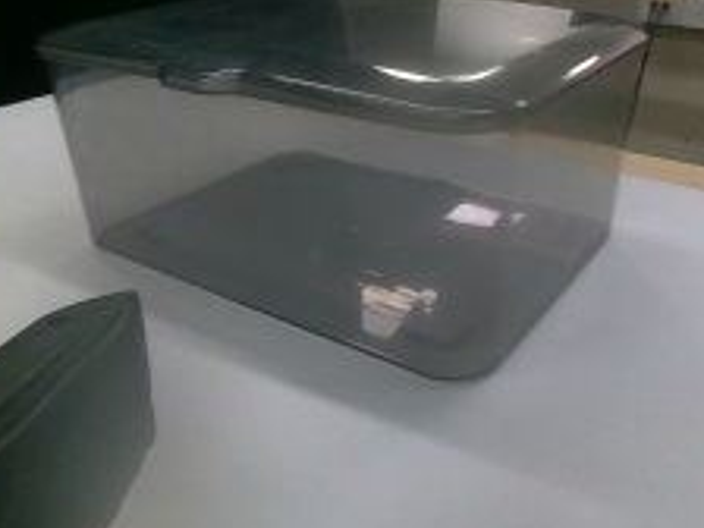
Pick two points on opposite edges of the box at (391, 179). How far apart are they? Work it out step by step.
True span: about 25.0 cm
Endpoints: (68, 139), (611, 207)
Span in pixels = sqrt((611 - 68)^2 + (207 - 139)^2) = 547 px
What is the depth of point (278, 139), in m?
0.238
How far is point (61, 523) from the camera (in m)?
0.069
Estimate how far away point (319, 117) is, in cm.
22.4
